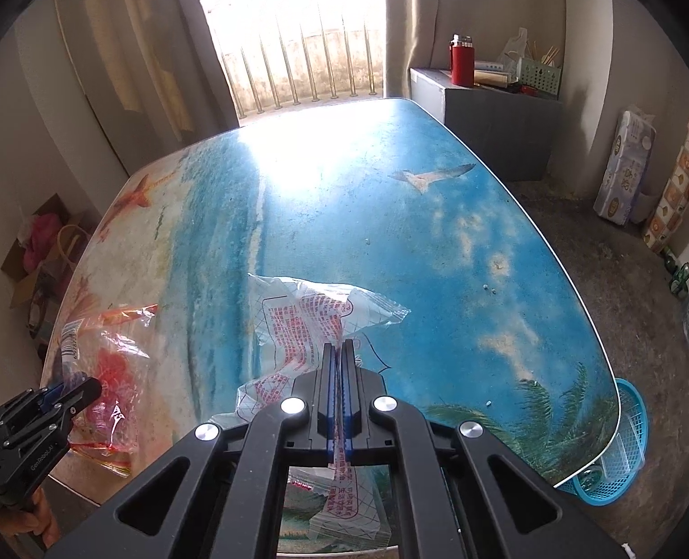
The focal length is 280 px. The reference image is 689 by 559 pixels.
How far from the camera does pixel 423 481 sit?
0.156ft

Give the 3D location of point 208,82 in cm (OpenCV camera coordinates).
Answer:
(-49.9, -74.4, 75.0)

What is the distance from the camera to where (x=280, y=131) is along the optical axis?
1.304 ft

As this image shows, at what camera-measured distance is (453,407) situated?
144 mm

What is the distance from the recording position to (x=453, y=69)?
688 mm

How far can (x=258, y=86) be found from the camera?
5.798 ft

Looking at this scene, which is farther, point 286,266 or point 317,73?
point 317,73

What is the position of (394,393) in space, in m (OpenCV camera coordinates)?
(0.031, 0.068, 0.155)

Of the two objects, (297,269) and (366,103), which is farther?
(366,103)

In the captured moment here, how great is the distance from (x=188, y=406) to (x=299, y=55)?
7.537ft

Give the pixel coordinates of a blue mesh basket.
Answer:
(627, 441)

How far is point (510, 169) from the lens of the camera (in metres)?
0.950

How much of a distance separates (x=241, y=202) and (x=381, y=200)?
154mm

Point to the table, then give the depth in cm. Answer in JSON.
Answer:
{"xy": [474, 239], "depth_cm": 21.7}

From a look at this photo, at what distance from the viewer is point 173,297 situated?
220 millimetres

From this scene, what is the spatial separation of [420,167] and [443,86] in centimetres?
70.3

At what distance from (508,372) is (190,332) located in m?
0.235

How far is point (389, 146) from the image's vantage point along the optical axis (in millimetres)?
322

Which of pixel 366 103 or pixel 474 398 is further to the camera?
pixel 366 103
